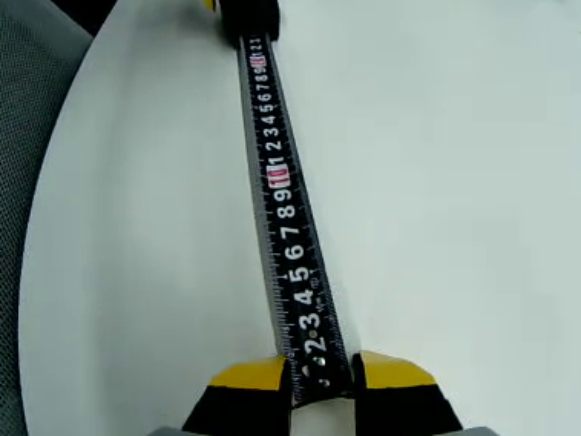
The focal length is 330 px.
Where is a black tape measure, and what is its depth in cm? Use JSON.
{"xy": [302, 306], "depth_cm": 12.9}
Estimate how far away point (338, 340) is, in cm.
12.1
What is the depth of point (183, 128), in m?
0.196
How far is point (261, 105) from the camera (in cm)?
18.8
